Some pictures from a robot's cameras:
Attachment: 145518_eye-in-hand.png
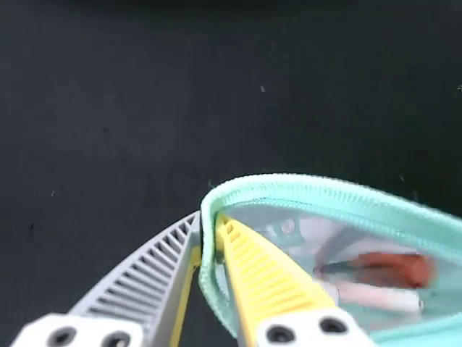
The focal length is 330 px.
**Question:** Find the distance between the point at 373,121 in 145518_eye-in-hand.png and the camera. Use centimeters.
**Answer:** 30.3 centimetres

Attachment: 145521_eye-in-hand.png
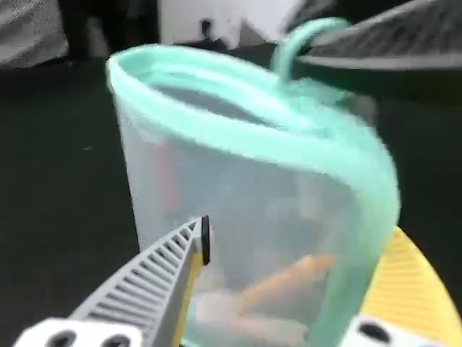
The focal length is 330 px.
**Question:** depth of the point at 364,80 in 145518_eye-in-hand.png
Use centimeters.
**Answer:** 31.1 centimetres

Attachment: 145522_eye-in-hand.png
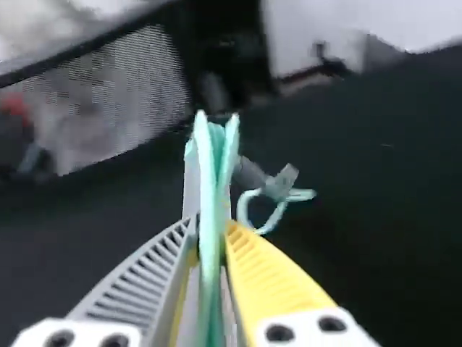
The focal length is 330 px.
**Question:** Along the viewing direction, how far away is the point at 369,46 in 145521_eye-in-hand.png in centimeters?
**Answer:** 8.7 centimetres

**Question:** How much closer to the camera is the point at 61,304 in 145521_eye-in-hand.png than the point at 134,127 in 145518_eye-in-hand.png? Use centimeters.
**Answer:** 4.1 centimetres

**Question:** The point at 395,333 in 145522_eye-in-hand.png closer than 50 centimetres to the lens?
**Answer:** yes

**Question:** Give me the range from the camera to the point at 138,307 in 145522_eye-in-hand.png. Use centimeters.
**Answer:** 8.3 centimetres

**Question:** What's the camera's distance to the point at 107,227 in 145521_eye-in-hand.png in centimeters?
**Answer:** 30.5 centimetres

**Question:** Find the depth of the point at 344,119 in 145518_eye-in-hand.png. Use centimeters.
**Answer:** 30.4 centimetres

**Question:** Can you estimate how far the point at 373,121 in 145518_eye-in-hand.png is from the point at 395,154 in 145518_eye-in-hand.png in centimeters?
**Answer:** 3.5 centimetres

